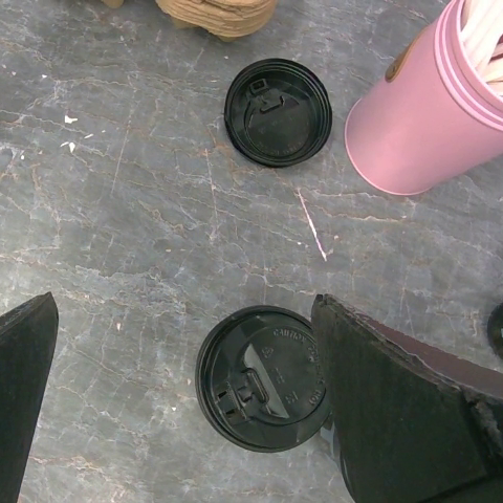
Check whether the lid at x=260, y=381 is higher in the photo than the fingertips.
No.
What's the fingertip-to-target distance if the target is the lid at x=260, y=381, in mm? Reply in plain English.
That's about 147 millimetres.
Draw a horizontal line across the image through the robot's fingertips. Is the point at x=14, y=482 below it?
Yes.
